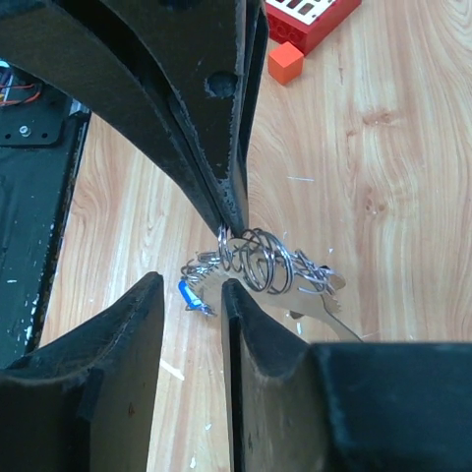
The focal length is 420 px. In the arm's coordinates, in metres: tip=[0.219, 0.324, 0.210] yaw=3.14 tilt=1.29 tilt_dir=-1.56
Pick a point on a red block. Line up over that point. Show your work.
Red block: at (303, 20)
Where the gripper would land: (223, 356)
Gap right in the picture ≈ 0.087 m
Gap up in the picture ≈ 0.307 m
Picture right, in the arm's axes = (cos(yaw), sin(yaw)) = (cos(3.14), sin(3.14)) = (-1.000, 0.002)
Picture up, in the arm's axes = (-sin(yaw), cos(yaw)) = (-0.002, -1.000)
Move = gap right * picture right + gap up * picture up = 0.087 * (-1.000, 0.002) + 0.307 * (-0.002, -1.000) = (-0.088, -0.307) m
Goal = tip + move = (0.219, 0.324) + (-0.088, -0.307) = (0.131, 0.017) m
Distance to move = sqrt((-0.088)^2 + (-0.307)^2) = 0.319 m
Already lined up (within 0.02 m)? 0.319 >= 0.02, so no
